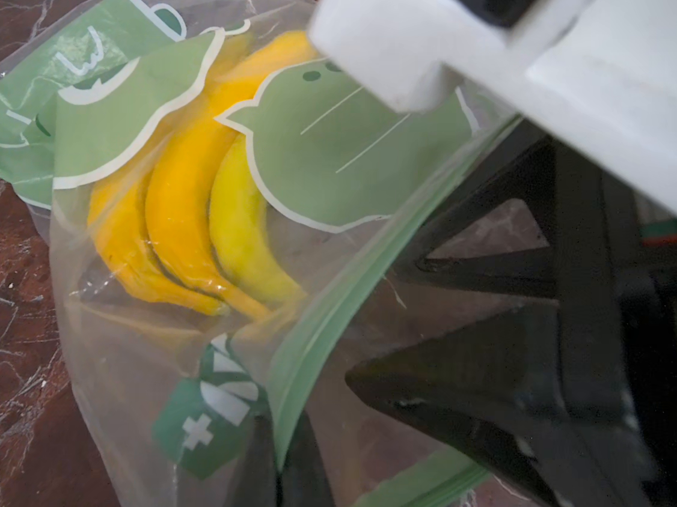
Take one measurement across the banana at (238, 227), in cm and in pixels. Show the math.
Actual size ≈ 2.8 cm
Endpoints: (211, 238), (266, 217)
Size in the image = sqrt((266 - 211)^2 + (238 - 217)^2) = 59 px
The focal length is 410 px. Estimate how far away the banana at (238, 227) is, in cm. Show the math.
Distance from the camera = focal length * actual size / size in the image = 410 * 2.8 / 59 = 19.5 cm
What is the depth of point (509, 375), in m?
0.078
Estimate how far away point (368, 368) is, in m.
0.128
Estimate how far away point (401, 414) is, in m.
0.128
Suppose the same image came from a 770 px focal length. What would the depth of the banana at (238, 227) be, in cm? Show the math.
Distance from the camera = focal length * actual size / size in the image = 770 * 2.8 / 59 = 36.5 cm
